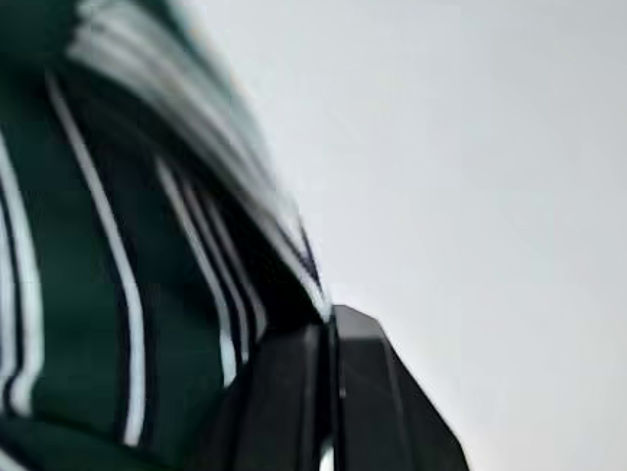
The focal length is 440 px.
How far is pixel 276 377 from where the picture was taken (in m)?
0.066

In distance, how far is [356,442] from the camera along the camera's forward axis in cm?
5.7

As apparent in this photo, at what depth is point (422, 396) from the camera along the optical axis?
0.065 m

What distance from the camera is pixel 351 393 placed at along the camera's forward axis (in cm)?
6.4

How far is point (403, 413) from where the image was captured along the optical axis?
0.062 m

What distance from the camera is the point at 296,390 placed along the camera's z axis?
0.211 ft

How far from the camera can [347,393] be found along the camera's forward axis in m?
0.064

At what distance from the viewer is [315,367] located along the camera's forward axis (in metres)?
0.070
